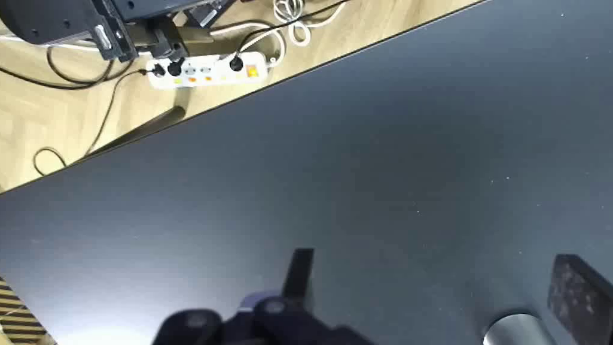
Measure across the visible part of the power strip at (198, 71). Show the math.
Real size ≈ 31.0 cm
Opposite edges: (147, 75), (266, 66)
Size in the image = √((266 − 147)² + (75 − 66)²) = 119 px
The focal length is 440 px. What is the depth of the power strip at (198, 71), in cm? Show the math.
Distance from the camera = focal length × real size / size in the image = 440 × 31.0 / 119 = 114.6 cm
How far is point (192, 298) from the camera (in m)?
0.632
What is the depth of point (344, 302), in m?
0.639
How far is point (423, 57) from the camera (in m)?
0.499
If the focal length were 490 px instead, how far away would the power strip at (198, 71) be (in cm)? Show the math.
Distance from the camera = focal length × real size / size in the image = 490 × 31.0 / 119 = 127.6 cm
